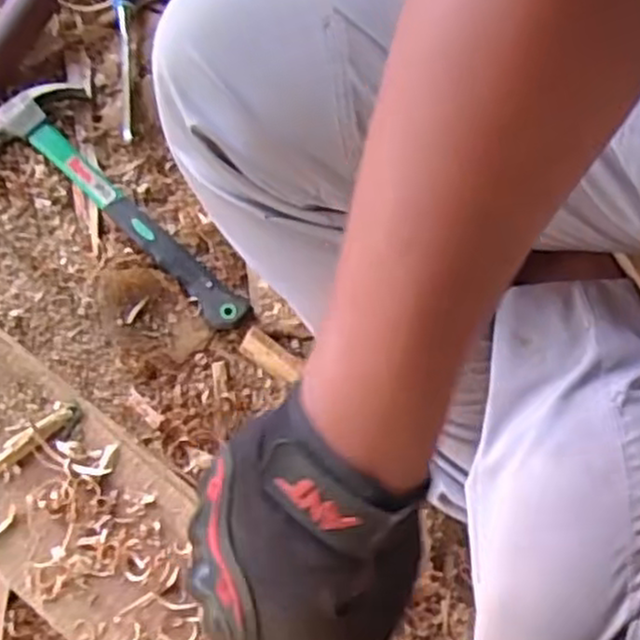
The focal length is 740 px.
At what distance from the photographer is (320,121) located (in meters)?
0.41

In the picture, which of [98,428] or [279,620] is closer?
[279,620]

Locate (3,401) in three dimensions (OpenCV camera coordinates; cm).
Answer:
(-22.6, 5.9, 53.3)

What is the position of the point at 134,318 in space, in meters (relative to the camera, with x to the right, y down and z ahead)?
(-0.145, -0.002, 0.582)

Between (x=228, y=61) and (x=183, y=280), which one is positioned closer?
(x=228, y=61)

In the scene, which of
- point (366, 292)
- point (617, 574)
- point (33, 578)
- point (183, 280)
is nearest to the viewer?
point (366, 292)

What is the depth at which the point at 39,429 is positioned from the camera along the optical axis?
523 mm

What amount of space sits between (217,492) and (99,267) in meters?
0.33

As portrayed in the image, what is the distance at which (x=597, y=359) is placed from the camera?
441mm

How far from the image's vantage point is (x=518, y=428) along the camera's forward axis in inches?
17.53

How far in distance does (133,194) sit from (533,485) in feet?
1.28

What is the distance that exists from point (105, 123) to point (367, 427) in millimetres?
462

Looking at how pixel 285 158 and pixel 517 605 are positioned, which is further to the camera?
pixel 285 158

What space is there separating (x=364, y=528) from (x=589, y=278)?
28.6 cm

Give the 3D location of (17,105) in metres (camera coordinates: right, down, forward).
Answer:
(-0.250, -0.177, 0.611)

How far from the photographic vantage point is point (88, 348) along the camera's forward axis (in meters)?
0.60

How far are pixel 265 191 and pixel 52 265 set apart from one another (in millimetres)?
249

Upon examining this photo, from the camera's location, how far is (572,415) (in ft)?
1.39

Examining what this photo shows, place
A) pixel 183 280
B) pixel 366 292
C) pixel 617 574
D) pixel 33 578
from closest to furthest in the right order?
pixel 366 292 → pixel 617 574 → pixel 33 578 → pixel 183 280

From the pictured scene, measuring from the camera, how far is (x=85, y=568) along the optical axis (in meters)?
0.50

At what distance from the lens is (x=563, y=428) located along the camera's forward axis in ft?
1.38

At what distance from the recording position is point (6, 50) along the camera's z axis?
0.63 m

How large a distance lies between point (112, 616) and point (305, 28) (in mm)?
392
